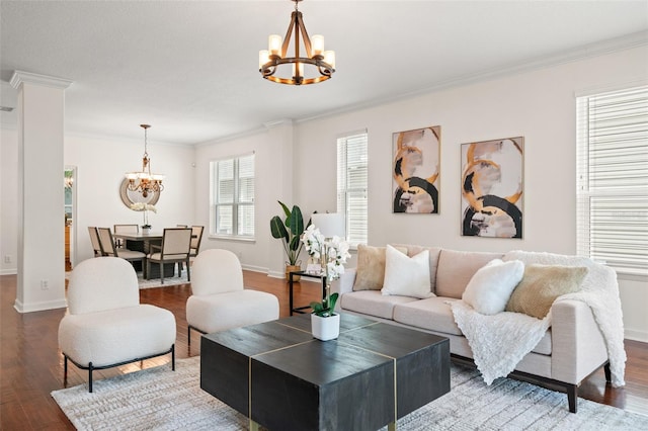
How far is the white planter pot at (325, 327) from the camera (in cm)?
253.7
